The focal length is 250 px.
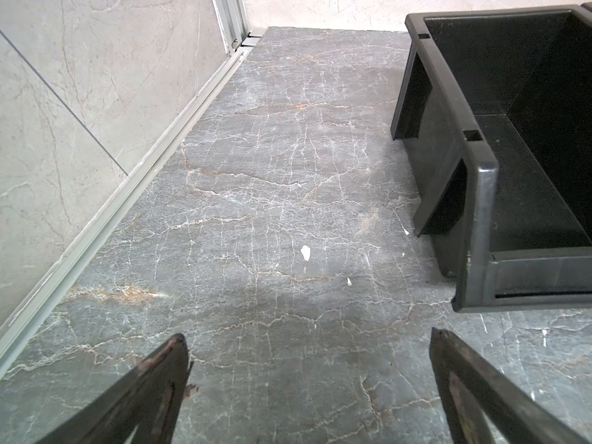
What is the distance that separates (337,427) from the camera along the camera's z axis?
0.405ft

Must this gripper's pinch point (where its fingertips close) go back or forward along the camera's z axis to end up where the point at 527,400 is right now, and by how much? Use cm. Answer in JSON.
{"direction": "back", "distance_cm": 3.6}

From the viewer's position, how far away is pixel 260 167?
21.9 centimetres

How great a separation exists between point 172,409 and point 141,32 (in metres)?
0.348

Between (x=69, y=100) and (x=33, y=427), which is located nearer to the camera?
(x=33, y=427)

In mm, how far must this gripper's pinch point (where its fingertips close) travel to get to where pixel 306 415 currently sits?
54

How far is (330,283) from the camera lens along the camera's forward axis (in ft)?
0.523

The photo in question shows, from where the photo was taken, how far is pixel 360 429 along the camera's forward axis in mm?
122

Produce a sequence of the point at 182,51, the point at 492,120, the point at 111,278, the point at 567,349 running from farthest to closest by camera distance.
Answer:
the point at 182,51 > the point at 492,120 > the point at 111,278 > the point at 567,349

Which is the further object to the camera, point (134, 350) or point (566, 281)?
point (134, 350)

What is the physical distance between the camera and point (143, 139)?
31.3cm

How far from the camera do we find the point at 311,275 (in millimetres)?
164

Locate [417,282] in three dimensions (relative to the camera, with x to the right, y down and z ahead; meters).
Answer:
(0.077, 0.035, 0.153)

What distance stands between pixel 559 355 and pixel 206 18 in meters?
0.503

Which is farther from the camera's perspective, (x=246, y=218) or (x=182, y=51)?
(x=182, y=51)

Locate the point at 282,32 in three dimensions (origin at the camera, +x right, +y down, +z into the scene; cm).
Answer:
(-1.9, -25.8, 35.3)

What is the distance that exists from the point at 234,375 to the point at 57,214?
0.230m

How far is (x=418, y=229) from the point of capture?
6.46 inches

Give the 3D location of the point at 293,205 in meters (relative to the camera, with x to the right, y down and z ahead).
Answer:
(-0.002, -0.012, 0.193)

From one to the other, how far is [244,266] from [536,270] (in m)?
0.157

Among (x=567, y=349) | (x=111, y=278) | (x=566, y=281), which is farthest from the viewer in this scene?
(x=111, y=278)

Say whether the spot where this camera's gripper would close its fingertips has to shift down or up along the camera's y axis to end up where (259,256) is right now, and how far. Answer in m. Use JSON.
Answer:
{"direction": "up", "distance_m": 0.025}

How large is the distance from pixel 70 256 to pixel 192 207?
0.148 meters

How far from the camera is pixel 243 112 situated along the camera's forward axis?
0.864 ft

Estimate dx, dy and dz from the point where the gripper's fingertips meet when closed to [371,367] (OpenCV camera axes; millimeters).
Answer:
(35, 26, 38)

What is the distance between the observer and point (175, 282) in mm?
173

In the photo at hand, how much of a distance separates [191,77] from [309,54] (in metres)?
0.176
